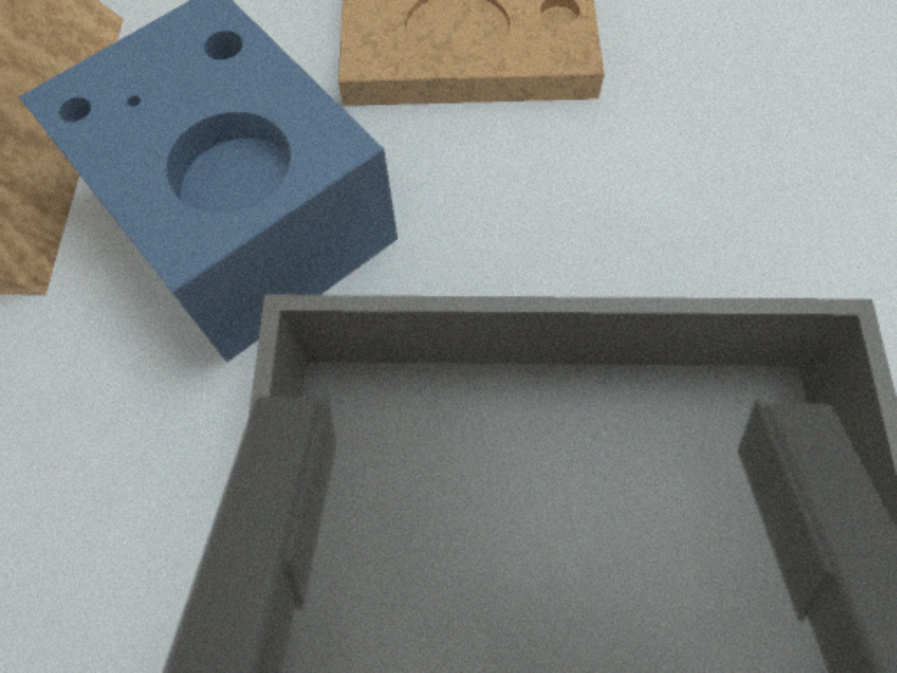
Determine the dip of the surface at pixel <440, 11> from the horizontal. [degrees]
About 0°
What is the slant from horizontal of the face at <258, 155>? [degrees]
About 0°
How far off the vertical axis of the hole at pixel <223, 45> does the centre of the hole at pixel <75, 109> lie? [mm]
About 50 millimetres
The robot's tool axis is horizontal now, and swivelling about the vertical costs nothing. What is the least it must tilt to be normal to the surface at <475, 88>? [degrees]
About 0°
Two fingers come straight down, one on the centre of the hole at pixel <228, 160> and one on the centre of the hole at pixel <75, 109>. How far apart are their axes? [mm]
About 54 millimetres
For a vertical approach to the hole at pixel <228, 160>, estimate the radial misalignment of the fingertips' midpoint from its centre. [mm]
About 130 millimetres
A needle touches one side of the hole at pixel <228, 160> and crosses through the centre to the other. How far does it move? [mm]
About 37 millimetres
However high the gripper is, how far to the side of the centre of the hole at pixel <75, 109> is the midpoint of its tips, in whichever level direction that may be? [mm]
About 179 millimetres
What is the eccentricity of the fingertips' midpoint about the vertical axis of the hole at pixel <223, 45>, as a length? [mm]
About 172 millimetres
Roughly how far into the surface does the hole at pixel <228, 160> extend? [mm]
About 12 millimetres
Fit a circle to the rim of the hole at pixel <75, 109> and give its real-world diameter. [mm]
About 10 millimetres
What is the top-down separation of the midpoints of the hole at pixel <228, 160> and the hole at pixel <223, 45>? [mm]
About 47 millimetres
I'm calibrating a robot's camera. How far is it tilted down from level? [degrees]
About 66°
